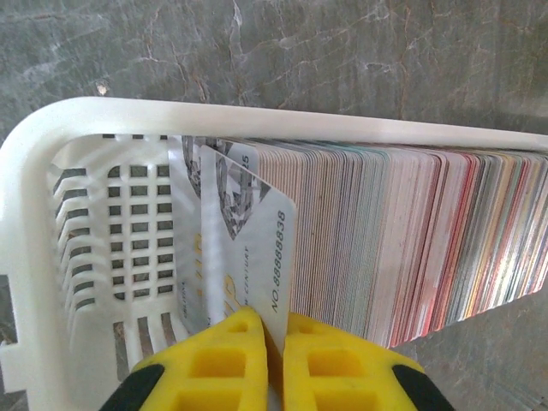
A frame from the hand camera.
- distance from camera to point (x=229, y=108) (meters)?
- 0.092 m
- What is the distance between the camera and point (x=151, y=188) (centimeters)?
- 12.7 cm
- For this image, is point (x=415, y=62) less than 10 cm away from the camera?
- nope
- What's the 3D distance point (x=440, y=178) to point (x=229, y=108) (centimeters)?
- 8.2 cm
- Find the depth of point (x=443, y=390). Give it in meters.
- 0.320 m
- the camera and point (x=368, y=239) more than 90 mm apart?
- yep
